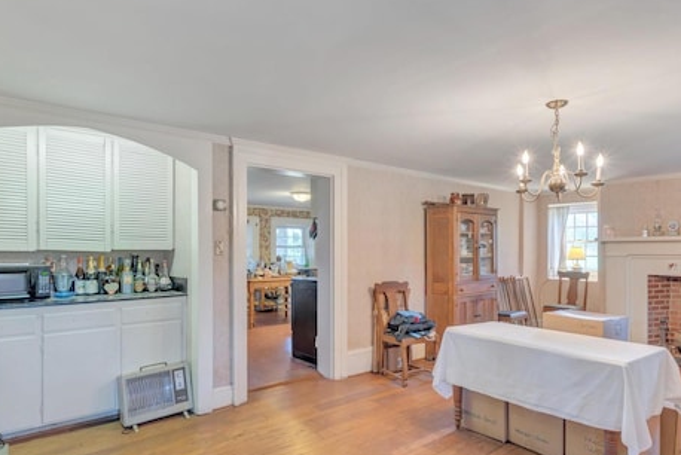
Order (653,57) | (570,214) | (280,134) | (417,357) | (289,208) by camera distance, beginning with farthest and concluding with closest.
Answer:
(289,208) > (570,214) > (417,357) > (280,134) > (653,57)

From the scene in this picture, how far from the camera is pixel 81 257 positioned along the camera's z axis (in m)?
3.76

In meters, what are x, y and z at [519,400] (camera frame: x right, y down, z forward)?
(1.12, 1.09, 2.61)

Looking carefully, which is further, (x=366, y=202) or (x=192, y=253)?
(x=366, y=202)

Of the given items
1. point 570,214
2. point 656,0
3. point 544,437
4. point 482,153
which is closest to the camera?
point 656,0

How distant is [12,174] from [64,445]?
197 centimetres

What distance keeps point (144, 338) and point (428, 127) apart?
2812 millimetres

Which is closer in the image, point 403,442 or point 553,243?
point 403,442

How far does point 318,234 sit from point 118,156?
6.40ft

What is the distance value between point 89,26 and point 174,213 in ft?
7.62

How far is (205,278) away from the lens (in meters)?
3.49

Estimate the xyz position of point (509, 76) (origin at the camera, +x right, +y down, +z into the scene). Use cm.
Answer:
(89, -79, 229)

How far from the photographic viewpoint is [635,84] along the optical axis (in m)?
2.38

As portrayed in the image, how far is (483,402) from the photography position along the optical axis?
2.96 metres

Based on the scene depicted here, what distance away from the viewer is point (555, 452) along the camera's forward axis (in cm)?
259

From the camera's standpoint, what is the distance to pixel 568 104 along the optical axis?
2.72 meters

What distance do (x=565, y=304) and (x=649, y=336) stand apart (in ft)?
3.52

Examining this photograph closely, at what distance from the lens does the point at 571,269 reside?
627 cm

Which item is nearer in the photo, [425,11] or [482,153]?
[425,11]

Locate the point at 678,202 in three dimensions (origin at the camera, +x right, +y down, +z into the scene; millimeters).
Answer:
(4100, -288, 5142)

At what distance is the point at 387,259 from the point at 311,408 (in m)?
1.88

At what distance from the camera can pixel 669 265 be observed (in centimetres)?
502

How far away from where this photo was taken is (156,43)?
6.49 feet
